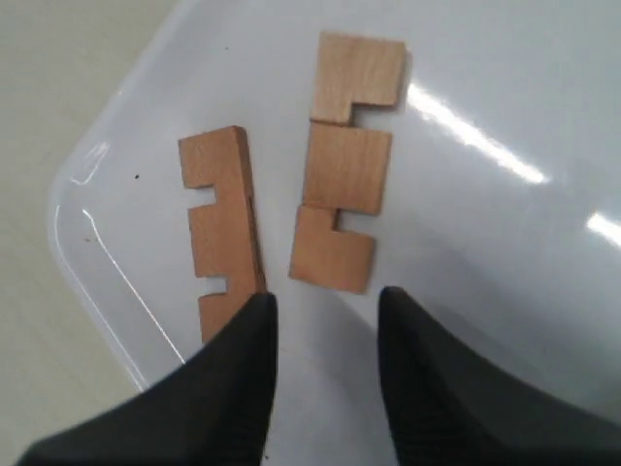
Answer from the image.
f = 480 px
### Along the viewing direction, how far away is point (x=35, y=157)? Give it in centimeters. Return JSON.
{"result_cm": 21.2}

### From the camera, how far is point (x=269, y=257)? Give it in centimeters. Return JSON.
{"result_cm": 16.8}

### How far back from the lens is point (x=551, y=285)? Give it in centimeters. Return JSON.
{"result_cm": 13.4}

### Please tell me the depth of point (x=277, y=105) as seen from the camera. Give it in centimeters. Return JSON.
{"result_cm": 16.6}

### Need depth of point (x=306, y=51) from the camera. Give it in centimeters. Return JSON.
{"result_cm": 16.2}

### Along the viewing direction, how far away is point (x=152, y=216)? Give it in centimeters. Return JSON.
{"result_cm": 18.7}

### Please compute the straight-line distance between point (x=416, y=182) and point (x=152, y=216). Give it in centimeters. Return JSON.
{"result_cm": 10.2}

